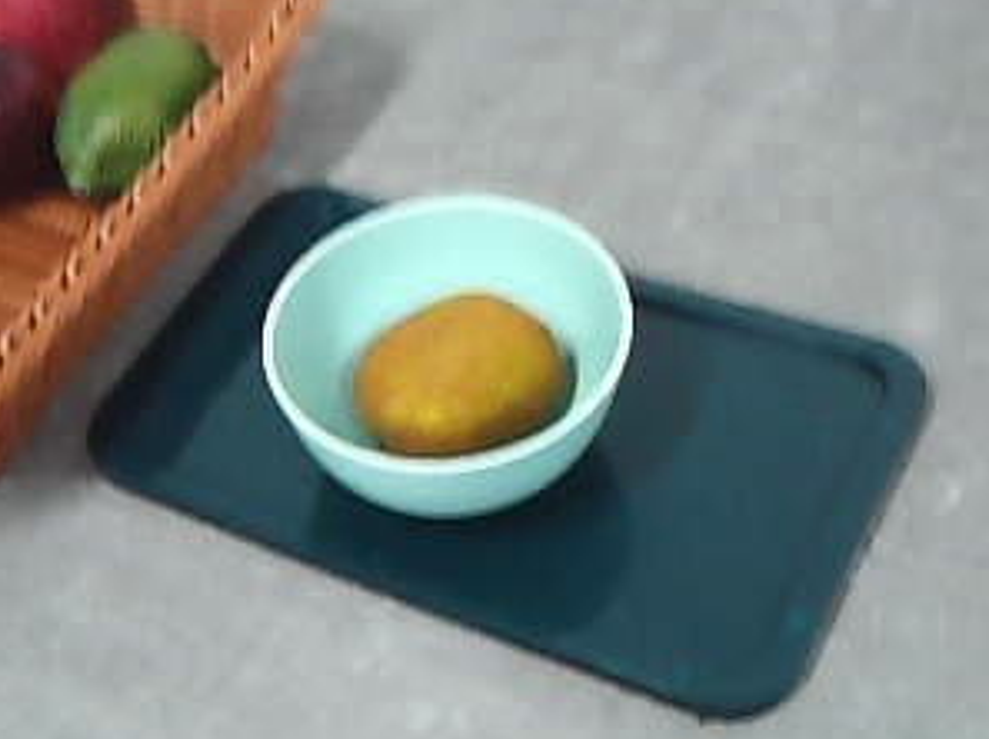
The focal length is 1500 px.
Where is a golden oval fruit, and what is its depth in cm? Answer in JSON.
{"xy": [464, 367], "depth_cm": 48.8}
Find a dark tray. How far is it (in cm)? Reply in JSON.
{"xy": [750, 514], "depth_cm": 49.5}
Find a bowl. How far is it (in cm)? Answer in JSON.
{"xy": [331, 397], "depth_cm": 51.2}
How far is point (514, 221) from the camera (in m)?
0.51
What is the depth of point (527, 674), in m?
0.48
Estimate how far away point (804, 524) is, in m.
0.49
